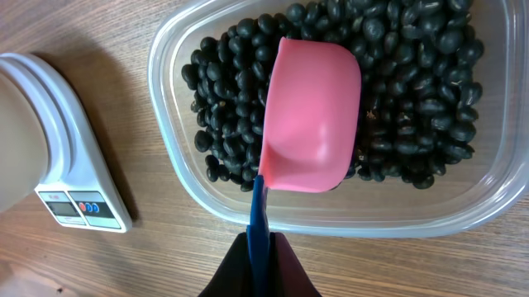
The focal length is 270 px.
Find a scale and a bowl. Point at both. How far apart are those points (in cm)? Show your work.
Scale: pixel (76, 190), depth: about 31.4 cm
Bowl: pixel (366, 209), depth: about 19.6 cm
Offset across the image: about 29.6 cm
Depth offset = 31.4 - 19.6 = 11.8 cm
Distance = sqrt(offset across the image^2 + depth offset^2) = sqrt(29.6^2 + 11.8^2) = 31.9 cm
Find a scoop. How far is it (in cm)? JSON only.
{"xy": [312, 100], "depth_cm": 11.3}
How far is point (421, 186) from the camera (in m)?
0.12
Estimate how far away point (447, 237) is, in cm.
17.9
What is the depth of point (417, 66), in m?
0.12
